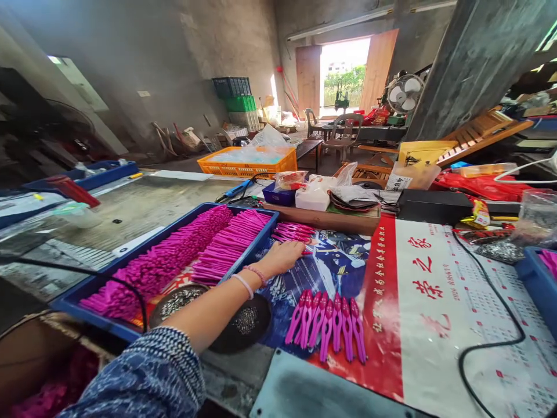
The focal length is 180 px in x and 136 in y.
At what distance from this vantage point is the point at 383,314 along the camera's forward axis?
336 mm

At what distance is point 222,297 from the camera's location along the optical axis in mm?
279

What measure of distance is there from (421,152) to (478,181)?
0.24m

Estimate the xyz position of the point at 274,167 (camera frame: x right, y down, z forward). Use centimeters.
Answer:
(-1.6, -27.2, 91.1)

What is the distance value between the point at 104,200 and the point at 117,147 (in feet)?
13.70

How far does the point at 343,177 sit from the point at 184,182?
899 millimetres

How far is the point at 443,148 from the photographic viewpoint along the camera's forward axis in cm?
65.9

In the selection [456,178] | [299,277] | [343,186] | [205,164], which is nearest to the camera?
[299,277]

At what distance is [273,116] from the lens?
456.7 cm

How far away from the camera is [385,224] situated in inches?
21.67

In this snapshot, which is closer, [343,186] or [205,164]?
[343,186]

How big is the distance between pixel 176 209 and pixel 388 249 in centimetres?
78.7

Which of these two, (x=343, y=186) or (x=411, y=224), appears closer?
(x=343, y=186)

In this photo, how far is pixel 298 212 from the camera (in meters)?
0.55

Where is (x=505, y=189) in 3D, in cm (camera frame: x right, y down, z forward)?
(78.1, -8.8, 56.5)

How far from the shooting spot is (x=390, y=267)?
0.42m

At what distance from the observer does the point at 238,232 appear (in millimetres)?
496

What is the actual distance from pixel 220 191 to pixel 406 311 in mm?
846

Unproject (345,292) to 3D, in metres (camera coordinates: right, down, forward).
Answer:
(0.143, 0.237, 0.380)

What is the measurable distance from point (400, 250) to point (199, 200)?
0.79 meters

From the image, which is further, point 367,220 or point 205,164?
point 205,164

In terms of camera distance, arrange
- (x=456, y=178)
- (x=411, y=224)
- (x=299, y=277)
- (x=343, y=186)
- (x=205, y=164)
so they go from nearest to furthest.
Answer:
(x=299, y=277)
(x=343, y=186)
(x=411, y=224)
(x=456, y=178)
(x=205, y=164)

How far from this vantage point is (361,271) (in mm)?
422
